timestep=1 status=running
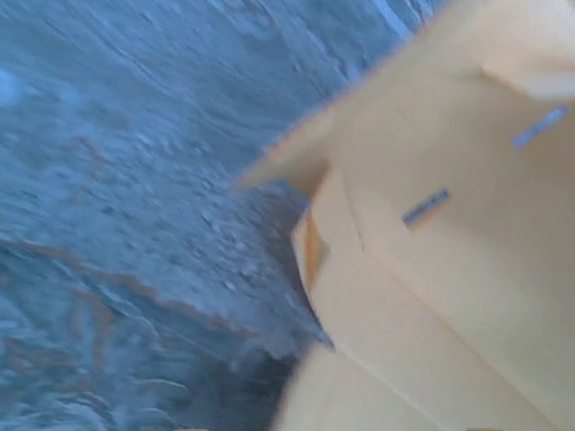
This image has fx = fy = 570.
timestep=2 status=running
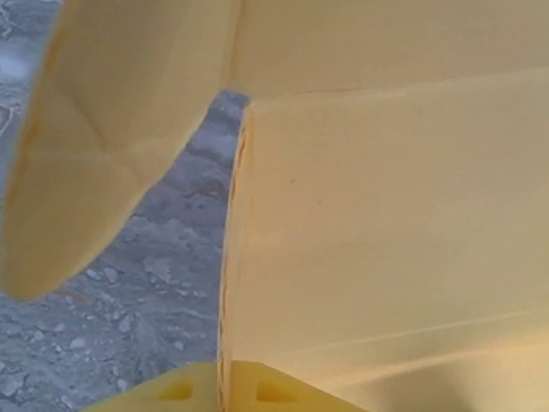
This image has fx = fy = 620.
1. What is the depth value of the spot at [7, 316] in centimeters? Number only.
19.1
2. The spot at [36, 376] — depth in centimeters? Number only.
18.6
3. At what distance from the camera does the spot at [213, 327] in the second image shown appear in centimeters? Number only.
20.2
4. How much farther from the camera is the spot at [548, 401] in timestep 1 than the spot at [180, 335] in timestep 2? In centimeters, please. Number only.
4.6
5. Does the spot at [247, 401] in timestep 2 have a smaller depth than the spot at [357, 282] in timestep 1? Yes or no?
yes
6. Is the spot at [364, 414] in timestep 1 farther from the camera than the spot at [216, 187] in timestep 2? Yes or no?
no
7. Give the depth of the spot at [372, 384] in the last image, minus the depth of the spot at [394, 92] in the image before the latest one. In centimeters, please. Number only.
2.9
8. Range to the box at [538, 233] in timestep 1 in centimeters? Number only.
19.7
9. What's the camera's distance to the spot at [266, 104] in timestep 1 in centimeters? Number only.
20.1
